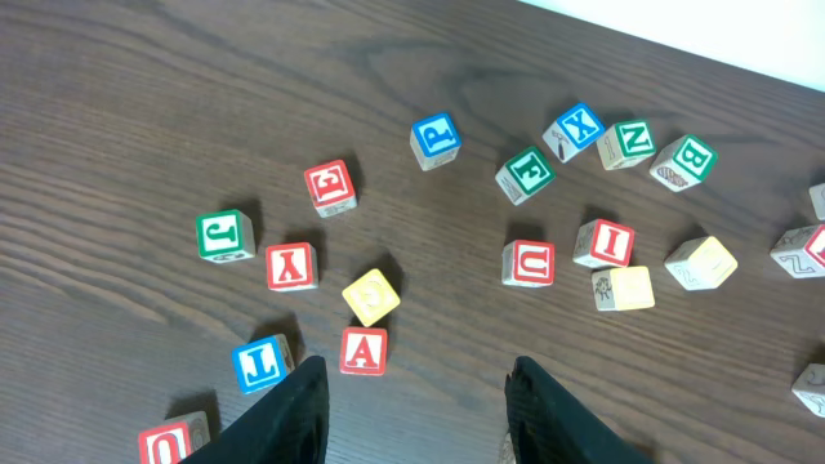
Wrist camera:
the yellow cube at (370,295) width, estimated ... 3 centimeters.
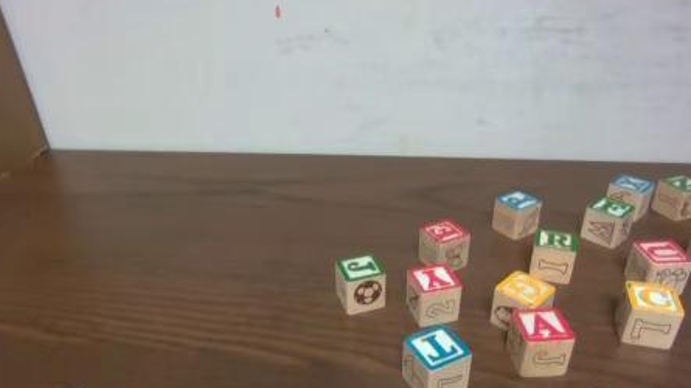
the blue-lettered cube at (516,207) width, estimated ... 4 centimeters.
